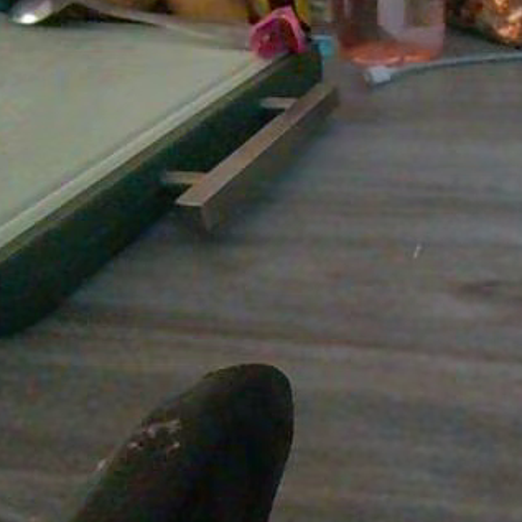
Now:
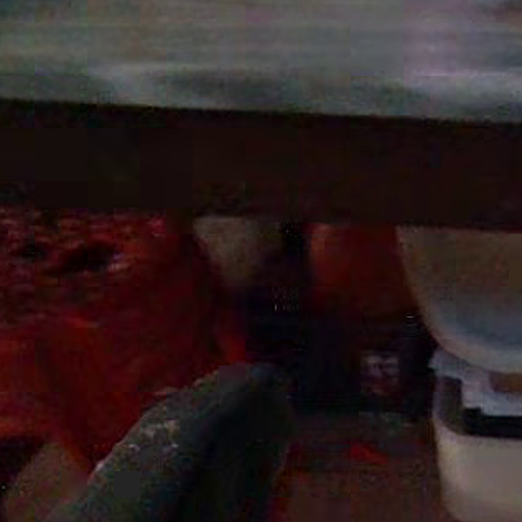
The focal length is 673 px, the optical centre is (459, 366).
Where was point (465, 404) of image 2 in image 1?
out of view
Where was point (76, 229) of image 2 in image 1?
hidden
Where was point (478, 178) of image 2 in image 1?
out of view
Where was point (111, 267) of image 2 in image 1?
hidden
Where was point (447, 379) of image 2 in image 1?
out of view
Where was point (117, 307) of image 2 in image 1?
out of view
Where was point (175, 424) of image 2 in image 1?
on the gripper
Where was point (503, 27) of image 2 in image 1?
out of view
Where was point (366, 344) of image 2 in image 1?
hidden
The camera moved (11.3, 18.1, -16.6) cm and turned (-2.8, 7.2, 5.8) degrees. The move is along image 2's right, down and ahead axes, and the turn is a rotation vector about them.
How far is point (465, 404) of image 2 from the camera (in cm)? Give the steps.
Same point in image 1: out of view, so can't triangulate
Estimated depth ≈ 81.6 cm
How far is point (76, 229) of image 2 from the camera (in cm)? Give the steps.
Same point in image 1: hidden, so can't triangulate
Estimated depth ≈ 60.7 cm
